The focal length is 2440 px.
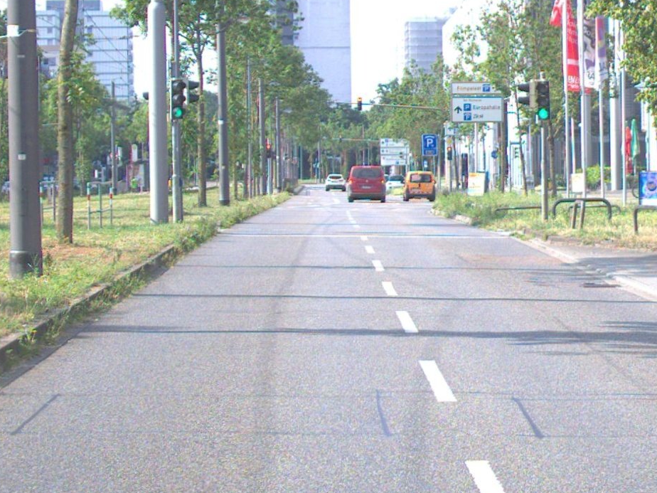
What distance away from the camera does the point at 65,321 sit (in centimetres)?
1993

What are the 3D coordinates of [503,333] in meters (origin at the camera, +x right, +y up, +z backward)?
(1.50, -0.74, -20.84)

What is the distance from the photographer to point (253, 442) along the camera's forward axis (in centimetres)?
1305

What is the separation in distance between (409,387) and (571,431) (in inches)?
106

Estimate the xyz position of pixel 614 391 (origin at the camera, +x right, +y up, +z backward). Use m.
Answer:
(1.87, -0.95, -15.92)

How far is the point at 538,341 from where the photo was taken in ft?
65.7

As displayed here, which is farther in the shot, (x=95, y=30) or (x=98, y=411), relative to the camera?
(x=95, y=30)

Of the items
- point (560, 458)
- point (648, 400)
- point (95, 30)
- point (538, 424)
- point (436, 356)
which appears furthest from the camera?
point (95, 30)

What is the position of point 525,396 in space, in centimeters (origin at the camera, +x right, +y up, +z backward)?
(126, -96, -1561)

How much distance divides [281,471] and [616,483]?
164cm

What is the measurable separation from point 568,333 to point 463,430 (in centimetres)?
736

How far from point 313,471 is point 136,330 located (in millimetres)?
9491

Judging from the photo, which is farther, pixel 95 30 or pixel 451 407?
pixel 95 30

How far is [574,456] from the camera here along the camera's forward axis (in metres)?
12.6

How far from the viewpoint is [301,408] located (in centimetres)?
1476

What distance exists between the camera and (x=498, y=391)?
15.8 m

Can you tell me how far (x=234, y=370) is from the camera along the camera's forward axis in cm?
1725

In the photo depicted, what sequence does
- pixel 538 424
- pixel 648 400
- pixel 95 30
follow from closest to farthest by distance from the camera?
pixel 538 424
pixel 648 400
pixel 95 30

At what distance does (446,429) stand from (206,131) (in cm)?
4679

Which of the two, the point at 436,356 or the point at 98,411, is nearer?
the point at 98,411

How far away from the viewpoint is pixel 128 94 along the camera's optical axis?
33999 mm

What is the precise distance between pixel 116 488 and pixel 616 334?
34.0ft

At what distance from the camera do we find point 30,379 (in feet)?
54.5
